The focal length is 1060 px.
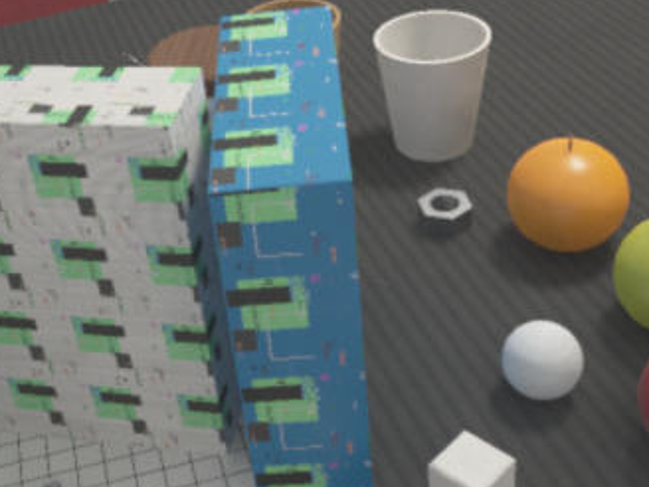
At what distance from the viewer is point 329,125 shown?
48.5cm

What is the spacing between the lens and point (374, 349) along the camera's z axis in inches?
25.70

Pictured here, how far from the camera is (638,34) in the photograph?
0.945 metres

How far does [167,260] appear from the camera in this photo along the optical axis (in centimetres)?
50.9

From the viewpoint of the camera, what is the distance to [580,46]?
0.936m

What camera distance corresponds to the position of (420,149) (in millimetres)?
805

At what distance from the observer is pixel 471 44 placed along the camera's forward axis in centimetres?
80.4

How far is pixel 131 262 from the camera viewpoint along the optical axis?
0.514 meters

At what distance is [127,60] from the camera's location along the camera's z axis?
3.173 feet
